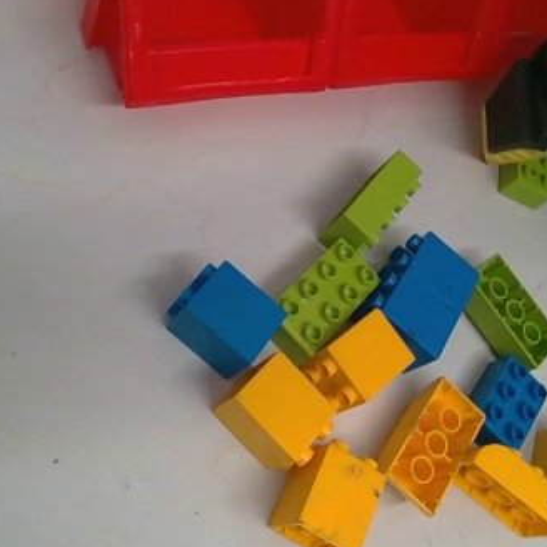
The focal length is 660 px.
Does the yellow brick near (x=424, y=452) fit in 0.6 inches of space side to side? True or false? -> false
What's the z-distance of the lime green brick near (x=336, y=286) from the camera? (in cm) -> 33.1 centimeters
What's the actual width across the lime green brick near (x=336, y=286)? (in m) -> 0.030 meters
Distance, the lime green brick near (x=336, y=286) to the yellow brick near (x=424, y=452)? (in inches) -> 3.6 inches
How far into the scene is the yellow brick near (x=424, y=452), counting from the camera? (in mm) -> 320 millimeters
